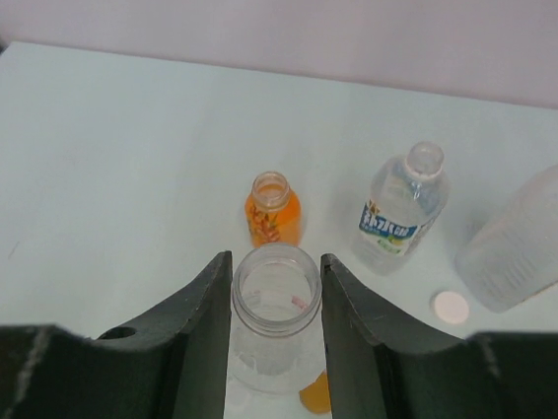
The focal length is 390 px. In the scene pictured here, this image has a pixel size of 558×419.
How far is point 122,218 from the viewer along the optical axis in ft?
1.698

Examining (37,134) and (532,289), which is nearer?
(532,289)

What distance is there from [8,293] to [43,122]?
286mm

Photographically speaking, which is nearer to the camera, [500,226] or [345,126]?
[500,226]

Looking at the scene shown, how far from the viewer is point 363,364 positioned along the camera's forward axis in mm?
70

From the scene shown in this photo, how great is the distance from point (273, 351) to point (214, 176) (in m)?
0.404

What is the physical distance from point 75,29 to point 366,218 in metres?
0.620

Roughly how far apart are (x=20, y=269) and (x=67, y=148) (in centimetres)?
19.8

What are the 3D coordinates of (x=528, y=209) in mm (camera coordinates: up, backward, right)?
(0, -336, 220)

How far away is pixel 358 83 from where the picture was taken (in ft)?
2.092

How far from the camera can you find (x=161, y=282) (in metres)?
0.468

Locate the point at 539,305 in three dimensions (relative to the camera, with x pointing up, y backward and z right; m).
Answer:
(-0.110, -0.435, 0.300)

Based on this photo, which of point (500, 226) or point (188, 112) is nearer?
point (500, 226)

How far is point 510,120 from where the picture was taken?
58.1 cm

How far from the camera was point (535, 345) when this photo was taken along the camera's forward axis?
33 millimetres

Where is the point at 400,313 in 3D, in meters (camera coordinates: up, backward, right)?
(-0.024, -0.089, 0.028)

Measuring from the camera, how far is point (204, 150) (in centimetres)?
57.2

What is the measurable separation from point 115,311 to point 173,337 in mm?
428

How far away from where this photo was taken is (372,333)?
74 millimetres

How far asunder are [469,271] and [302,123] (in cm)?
31.3

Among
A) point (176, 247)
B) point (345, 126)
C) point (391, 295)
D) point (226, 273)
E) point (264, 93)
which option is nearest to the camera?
point (226, 273)

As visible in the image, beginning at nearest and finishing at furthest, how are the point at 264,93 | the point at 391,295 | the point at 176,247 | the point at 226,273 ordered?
the point at 226,273
the point at 391,295
the point at 176,247
the point at 264,93

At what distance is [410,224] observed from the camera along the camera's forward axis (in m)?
0.341
